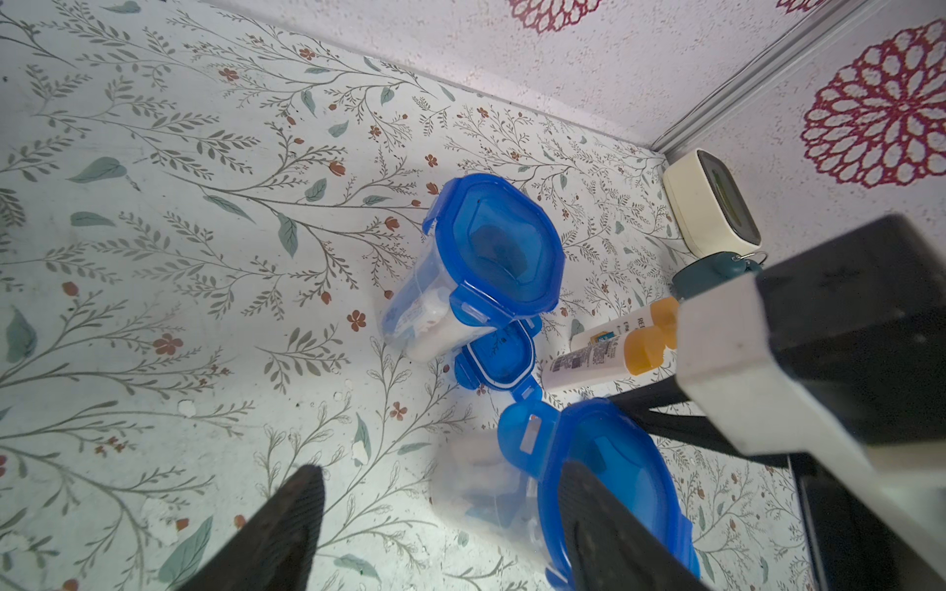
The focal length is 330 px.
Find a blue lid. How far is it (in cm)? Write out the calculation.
Position in the image: (500, 251)
Endpoints: (469, 175), (522, 317)
Apparent span = sqrt((522 - 469)**2 + (317 - 175)**2) = 152 px
True span ~ 8.5 cm
Depth = focal length * true span / apparent span = 330 * 8.5 / 152 = 18.5 cm
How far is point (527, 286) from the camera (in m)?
0.19
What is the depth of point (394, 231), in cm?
32.8
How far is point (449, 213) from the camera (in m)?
0.18
